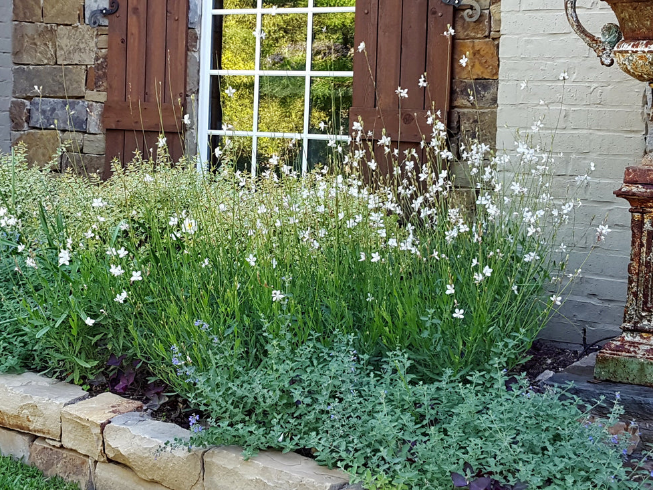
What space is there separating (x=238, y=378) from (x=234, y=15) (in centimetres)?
353

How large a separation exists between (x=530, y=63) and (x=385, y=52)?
38.7 inches

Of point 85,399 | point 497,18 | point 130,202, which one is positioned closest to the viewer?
point 85,399

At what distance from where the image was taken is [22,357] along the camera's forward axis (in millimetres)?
3150

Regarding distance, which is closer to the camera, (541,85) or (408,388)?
(408,388)

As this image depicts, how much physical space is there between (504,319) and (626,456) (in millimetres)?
709

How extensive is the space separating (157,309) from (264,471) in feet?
3.08

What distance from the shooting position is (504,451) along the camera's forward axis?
81.2 inches

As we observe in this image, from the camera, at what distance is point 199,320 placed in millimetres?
2686

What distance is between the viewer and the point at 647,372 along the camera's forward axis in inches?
104

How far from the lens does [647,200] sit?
263 cm

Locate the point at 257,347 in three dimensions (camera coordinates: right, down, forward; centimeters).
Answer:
(-25, 37, 272)

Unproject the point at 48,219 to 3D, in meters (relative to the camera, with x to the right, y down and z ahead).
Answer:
(-1.31, -0.12, 3.58)

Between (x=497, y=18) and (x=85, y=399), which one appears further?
(x=497, y=18)

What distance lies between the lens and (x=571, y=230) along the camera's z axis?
3.88 m

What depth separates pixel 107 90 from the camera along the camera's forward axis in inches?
218

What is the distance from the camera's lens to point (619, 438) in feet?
7.78

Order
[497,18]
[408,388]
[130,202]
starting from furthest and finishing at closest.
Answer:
[497,18] → [130,202] → [408,388]

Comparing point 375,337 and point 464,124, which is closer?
point 375,337

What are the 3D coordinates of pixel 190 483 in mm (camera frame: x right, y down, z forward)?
(-426, 745, 2376)

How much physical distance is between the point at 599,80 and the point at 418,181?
3.75 ft

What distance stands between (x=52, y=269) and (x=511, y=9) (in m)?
2.64

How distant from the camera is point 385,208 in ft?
10.3
